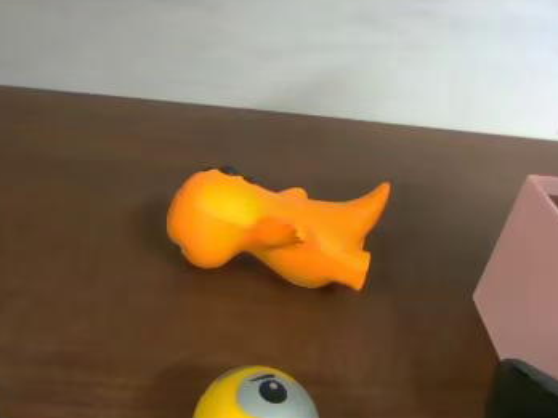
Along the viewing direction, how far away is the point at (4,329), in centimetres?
29.9 cm.
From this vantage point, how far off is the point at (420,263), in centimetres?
40.6 cm.
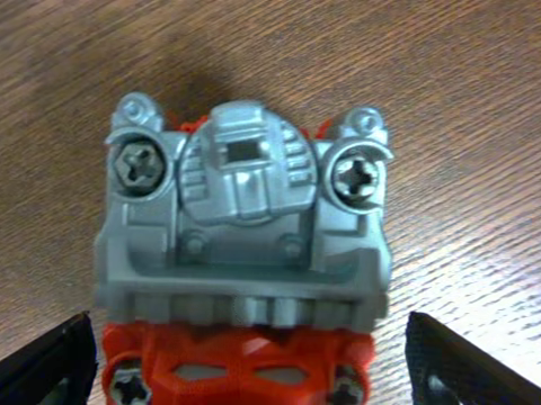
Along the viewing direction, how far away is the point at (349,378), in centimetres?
7.2 cm.
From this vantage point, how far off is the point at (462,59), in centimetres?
12.8 cm.
